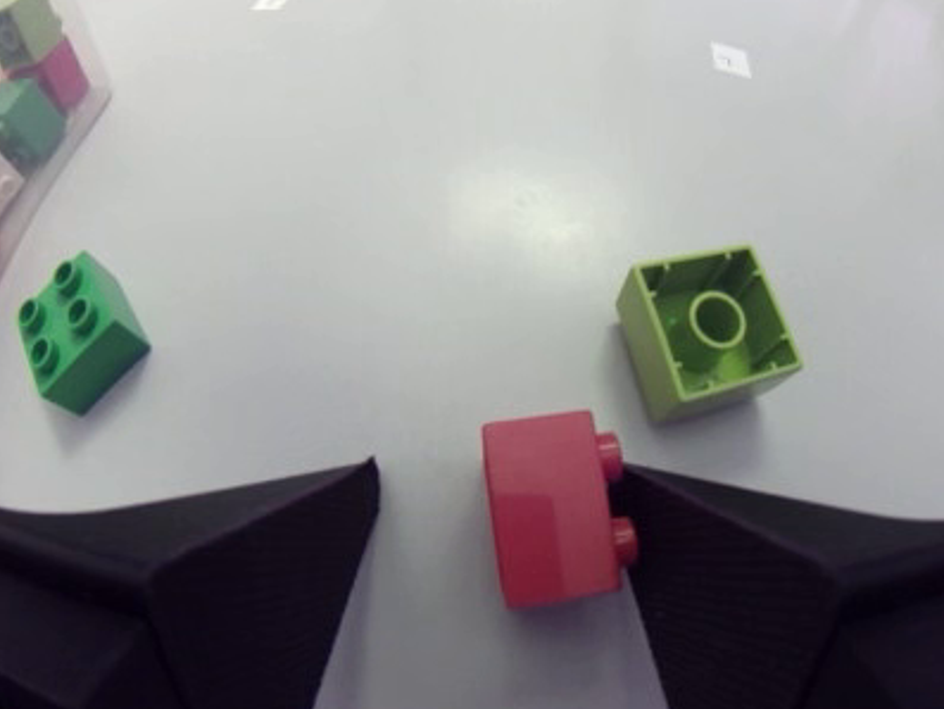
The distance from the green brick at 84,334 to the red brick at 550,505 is 119 mm.
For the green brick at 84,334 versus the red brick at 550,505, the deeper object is the green brick.
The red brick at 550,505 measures 19 mm across.
